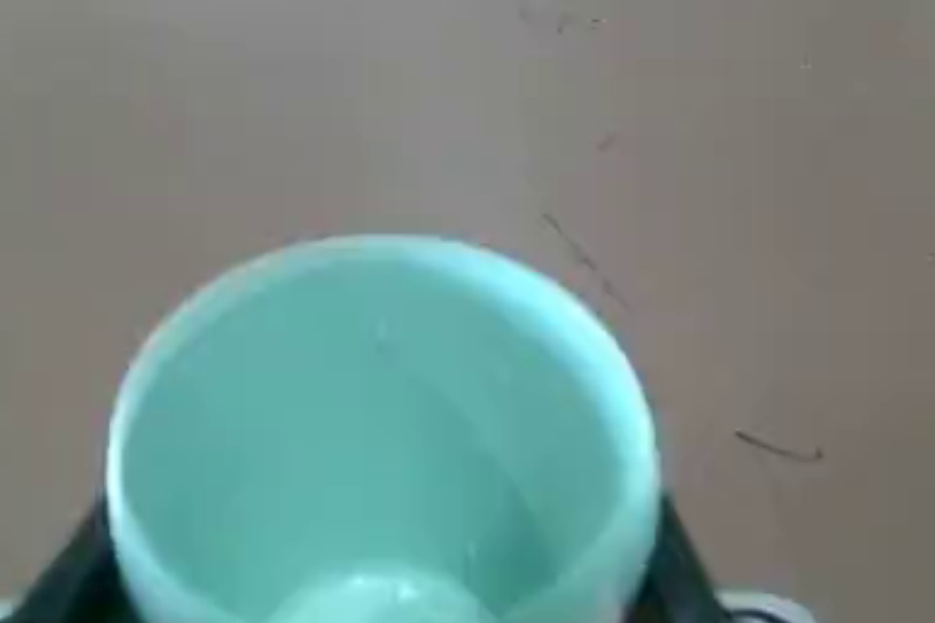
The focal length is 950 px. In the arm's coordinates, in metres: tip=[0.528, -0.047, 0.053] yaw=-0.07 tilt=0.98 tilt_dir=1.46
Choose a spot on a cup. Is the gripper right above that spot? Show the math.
Cup: pixel (385, 470)
Going straight down, the gripper lands at: (389, 579)
Gap right in the image: about 0.000 m
Gap up in the image: about 0.007 m
Image right, in the arm's axes = (cos(yaw), sin(yaw)) = (cos(-0.07), sin(-0.07)) = (0.998, -0.070)
Image up, in the arm's axes = (-sin(yaw), cos(yaw)) = (0.070, 0.998)
Move = gap right * image right + gap up * image up = 0.000 * (0.998, -0.070) + 0.007 * (0.070, 0.998) = (0.000, 0.007) m
Target = tip + move = (0.528, -0.047) + (0.000, 0.007) = (0.528, -0.040) m
Length of the move = sqrt(0.000^2 + 0.007^2) = 0.007 m
Lined up (within 0.02 m)? 0.007 < 0.02, so yes
